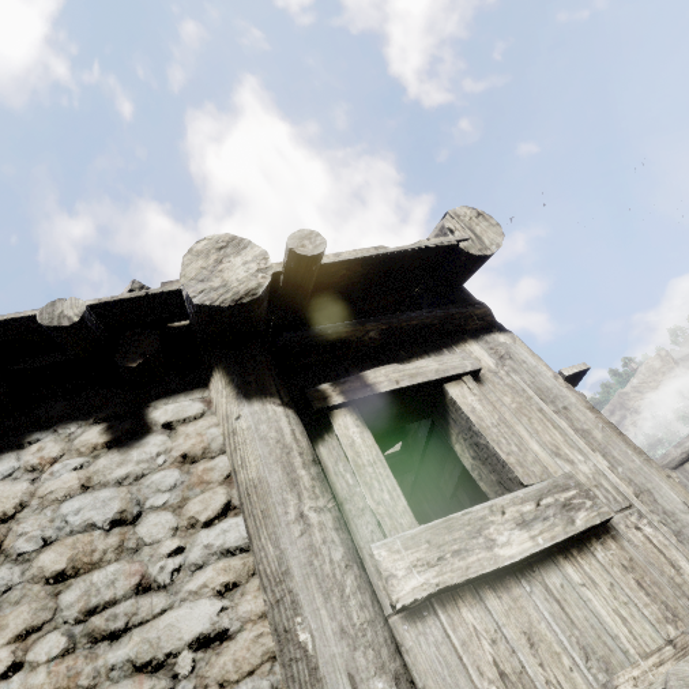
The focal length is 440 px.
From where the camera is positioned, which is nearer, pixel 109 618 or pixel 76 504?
pixel 109 618

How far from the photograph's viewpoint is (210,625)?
1.88 metres

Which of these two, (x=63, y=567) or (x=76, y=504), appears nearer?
(x=63, y=567)

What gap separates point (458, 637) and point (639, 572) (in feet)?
3.61

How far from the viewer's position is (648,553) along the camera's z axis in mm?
2392

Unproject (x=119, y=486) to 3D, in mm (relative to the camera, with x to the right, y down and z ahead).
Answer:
(-1252, 793, 2405)

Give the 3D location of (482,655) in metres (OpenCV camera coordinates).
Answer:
(0.63, 1.42, 1.96)

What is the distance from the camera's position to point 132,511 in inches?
90.3

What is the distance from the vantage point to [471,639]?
201cm

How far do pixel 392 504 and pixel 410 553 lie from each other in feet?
1.11

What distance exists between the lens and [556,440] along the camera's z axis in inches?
116

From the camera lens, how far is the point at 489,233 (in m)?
3.82

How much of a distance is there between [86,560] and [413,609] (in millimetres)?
1607

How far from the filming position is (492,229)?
152 inches

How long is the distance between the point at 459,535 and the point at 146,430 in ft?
6.40

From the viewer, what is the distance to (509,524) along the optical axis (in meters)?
2.36

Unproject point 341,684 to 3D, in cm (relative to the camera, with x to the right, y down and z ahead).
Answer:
(-1, 130, 163)

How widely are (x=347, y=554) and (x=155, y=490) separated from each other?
112cm

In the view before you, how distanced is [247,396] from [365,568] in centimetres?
121

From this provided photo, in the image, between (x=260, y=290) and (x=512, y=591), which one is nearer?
(x=512, y=591)

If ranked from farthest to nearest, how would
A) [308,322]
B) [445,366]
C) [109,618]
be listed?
1. [308,322]
2. [445,366]
3. [109,618]

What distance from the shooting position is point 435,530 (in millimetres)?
2319

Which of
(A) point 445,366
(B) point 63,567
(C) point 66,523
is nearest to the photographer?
(B) point 63,567
